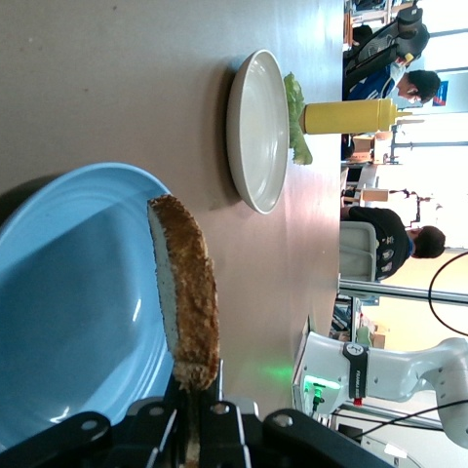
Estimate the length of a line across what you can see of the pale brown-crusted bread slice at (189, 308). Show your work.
Real size ≈ 7.2 cm
Edges: (174, 197), (201, 389)
Size in pixels = √((201 − 174)² + (389 − 197)²) = 194 px
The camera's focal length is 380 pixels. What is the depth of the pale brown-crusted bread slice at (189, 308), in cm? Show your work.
Depth = focal length × real size ÷ size in pixels = 380 × 7.2 ÷ 194 = 14.1 cm
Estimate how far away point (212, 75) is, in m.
0.387
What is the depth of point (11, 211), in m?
0.191
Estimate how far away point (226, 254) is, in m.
0.453
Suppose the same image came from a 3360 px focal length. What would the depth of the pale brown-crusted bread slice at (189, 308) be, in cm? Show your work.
Depth = focal length × real size ÷ size in pixels = 3360 × 7.2 ÷ 194 = 124.7 cm
